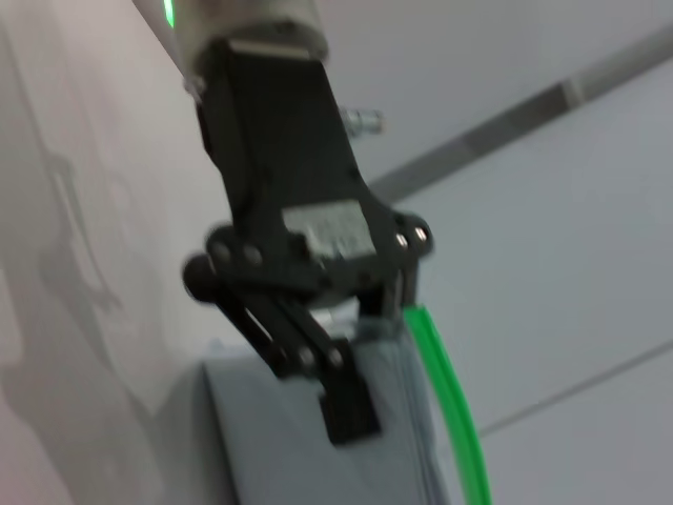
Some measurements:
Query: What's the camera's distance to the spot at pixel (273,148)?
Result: 26.0 centimeters.
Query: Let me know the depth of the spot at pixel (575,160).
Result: About 104.8 centimeters.
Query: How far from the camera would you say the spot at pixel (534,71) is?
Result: 100.3 centimeters.
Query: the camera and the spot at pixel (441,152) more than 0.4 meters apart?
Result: yes
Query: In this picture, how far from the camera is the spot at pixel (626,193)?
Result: It's about 98.9 centimeters away.
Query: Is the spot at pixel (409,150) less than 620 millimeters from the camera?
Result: no
